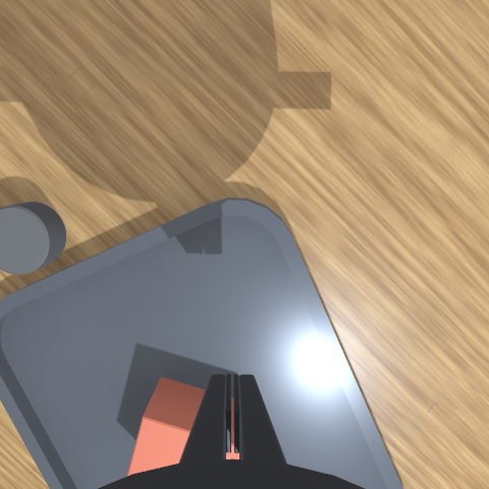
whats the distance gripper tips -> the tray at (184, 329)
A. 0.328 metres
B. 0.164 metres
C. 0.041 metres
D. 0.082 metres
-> D
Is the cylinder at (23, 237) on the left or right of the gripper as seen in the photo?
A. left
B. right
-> A
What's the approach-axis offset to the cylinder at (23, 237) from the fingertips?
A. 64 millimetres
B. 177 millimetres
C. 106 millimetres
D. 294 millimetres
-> A
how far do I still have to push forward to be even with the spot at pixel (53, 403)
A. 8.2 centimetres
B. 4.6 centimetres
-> A
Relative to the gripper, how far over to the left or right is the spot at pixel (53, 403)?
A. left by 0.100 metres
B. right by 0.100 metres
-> A
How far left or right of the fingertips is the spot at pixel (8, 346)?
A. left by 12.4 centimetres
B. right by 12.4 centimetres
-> A
